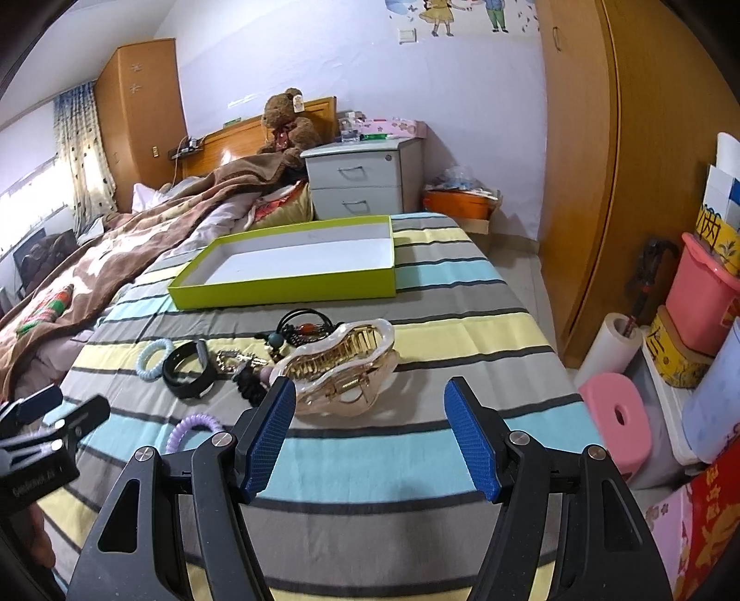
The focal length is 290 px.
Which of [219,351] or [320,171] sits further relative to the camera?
[320,171]

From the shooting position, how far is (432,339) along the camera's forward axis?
0.758 feet

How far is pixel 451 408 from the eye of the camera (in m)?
0.107

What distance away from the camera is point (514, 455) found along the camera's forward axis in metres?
0.066

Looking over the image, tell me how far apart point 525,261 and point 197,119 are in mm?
2508

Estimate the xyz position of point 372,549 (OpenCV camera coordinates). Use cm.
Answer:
(0.2, 12.5, 11.0)

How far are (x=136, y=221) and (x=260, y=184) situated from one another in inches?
35.22

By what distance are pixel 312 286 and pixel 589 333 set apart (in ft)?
2.578

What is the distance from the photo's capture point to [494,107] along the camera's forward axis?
0.997 meters

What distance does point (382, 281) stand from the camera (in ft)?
0.891

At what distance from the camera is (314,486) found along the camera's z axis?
0.143 m

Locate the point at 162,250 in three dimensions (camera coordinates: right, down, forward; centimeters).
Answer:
(-62.9, -18.4, 68.9)

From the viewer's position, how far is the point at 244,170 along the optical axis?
105.8cm

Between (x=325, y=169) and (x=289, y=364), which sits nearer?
(x=289, y=364)

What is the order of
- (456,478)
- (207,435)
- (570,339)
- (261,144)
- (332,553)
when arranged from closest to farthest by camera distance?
1. (332,553)
2. (456,478)
3. (207,435)
4. (570,339)
5. (261,144)

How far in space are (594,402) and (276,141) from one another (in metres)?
1.547

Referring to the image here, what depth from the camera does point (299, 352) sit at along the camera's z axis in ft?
0.617

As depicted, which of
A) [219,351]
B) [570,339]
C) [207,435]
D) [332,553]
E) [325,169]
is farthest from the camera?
[325,169]

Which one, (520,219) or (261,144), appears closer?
(520,219)

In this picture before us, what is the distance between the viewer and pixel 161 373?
0.222m

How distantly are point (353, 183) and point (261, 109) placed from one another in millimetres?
1083

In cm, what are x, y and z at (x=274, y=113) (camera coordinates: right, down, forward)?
(-43.4, -91.6, 104.3)

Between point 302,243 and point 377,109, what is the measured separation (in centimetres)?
123.7
